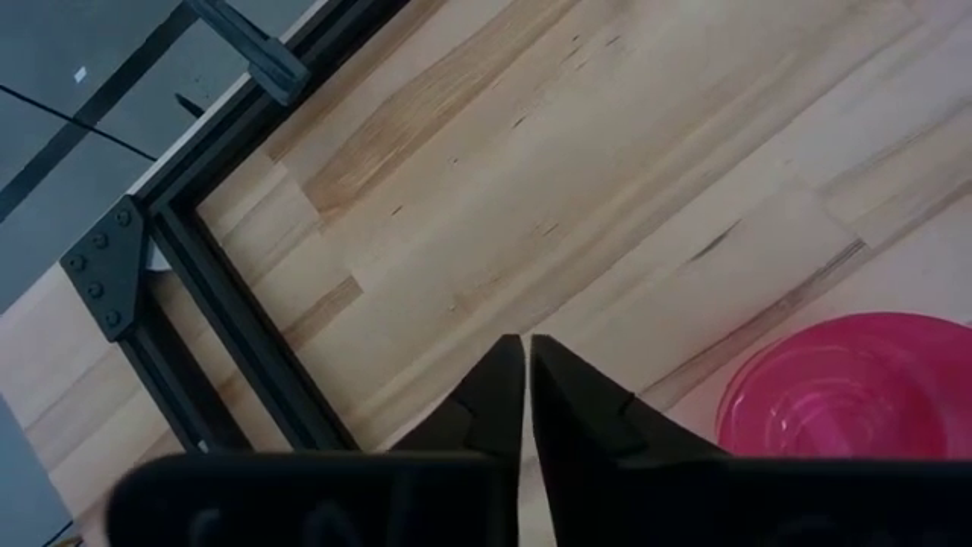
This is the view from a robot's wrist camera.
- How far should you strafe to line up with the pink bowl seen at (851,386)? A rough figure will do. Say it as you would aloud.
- Fifteen centimetres to the right.
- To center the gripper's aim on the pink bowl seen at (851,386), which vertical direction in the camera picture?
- Down.
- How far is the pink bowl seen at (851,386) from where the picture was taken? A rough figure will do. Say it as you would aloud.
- Twenty-two centimetres.
